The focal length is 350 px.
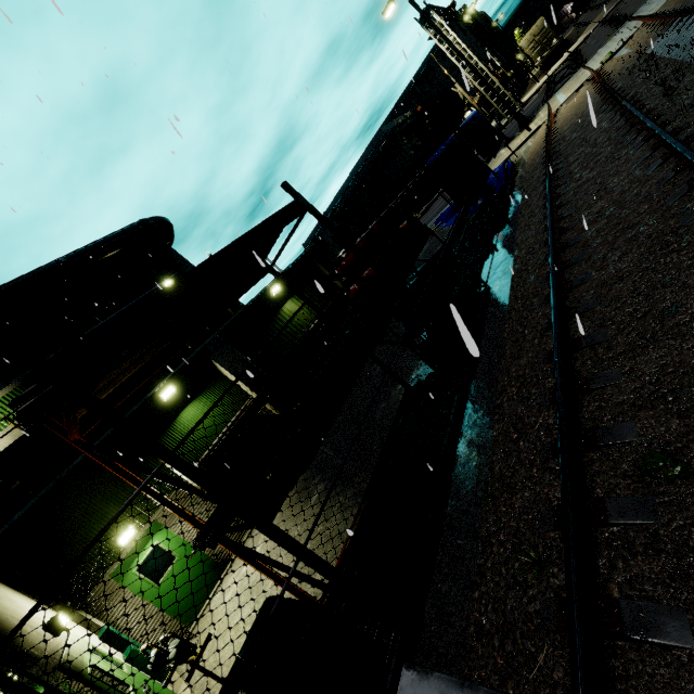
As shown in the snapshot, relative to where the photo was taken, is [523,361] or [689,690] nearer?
[689,690]

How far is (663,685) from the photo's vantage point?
198 centimetres

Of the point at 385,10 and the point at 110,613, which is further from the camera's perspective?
the point at 385,10

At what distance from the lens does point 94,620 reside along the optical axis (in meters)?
8.09

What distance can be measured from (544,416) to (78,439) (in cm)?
572

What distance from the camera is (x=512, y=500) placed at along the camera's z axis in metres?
3.72

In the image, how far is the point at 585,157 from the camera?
29.7ft

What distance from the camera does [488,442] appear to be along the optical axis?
4.80 m

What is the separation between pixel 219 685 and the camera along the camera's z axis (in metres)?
6.10

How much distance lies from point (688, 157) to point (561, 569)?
19.2ft

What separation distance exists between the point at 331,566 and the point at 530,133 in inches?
884

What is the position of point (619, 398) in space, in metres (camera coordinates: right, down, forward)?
(2.72, 0.51, 3.46)

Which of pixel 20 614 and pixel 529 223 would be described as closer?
pixel 20 614

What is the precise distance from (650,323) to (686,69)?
8.51m

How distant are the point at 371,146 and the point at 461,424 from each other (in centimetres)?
4772

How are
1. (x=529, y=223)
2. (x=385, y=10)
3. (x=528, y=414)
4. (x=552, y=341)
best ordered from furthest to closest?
(x=385, y=10), (x=529, y=223), (x=552, y=341), (x=528, y=414)

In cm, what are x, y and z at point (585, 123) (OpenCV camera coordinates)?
(775, -730, 1130)

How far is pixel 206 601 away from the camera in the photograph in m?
9.46

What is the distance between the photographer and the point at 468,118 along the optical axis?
49.3ft

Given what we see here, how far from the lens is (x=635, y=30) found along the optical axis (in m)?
14.9

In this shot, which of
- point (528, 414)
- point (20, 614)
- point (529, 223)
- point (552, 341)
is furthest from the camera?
point (529, 223)

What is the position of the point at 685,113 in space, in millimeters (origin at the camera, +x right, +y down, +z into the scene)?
(6172, -4256, 6320)

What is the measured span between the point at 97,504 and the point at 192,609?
3768 mm
